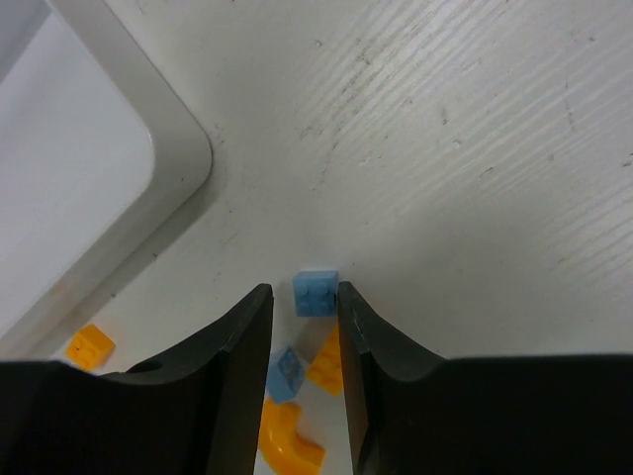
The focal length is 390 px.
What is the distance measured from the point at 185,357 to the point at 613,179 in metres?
0.14

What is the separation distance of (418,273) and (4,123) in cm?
19.6

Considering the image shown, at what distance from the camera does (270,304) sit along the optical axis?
5.50 inches

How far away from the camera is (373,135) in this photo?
5.58 inches

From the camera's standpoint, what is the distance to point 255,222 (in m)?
0.16

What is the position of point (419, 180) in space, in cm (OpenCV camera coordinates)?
(3.7, -2.1, 14.1)

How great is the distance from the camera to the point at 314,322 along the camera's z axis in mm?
162

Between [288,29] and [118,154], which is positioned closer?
[288,29]

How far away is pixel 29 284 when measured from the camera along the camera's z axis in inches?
7.66

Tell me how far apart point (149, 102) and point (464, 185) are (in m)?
0.11

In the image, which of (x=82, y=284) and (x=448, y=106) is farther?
(x=82, y=284)

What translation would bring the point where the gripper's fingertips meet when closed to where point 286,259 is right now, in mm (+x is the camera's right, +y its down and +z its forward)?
(-8, -11, 11)

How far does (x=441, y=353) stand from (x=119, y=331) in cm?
15.0

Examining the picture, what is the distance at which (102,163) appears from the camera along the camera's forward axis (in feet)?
0.56

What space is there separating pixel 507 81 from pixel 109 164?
0.526 feet

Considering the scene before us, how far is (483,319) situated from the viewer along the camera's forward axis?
14.5cm

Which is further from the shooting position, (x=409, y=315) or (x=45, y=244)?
(x=45, y=244)

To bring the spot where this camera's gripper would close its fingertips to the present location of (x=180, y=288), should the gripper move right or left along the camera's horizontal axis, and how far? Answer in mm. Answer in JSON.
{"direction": "left", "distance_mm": 57}

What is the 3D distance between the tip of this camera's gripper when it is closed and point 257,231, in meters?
0.03

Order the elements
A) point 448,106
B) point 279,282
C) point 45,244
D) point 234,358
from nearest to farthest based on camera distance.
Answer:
point 234,358
point 448,106
point 279,282
point 45,244

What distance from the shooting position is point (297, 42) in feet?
0.46

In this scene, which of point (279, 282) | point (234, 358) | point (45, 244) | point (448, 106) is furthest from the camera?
point (45, 244)

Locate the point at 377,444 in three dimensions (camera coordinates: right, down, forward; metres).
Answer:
(0.009, 0.033, 0.062)

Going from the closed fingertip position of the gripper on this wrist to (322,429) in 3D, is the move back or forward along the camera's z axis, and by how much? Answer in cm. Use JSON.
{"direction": "forward", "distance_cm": 2.3}

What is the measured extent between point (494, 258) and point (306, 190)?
0.07 metres

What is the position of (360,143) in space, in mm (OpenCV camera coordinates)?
(15, -35, 144)

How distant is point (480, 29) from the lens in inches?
4.99
